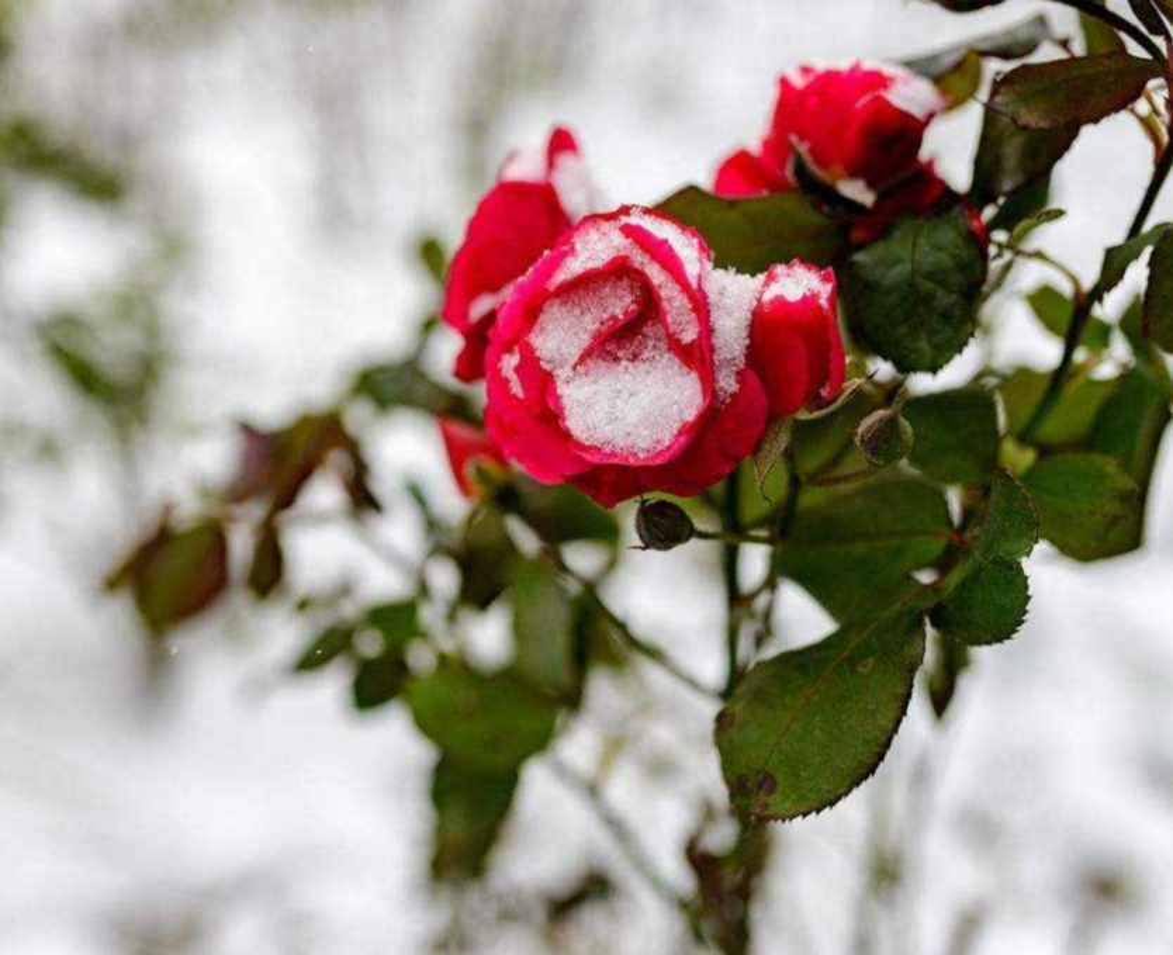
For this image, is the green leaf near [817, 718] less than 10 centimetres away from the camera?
No.

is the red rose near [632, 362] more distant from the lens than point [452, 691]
No.

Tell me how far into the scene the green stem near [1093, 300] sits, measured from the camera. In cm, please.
32.9

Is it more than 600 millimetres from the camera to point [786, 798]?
No.

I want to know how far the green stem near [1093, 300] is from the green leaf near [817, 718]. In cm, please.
8.9

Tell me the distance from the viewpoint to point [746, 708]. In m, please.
0.321

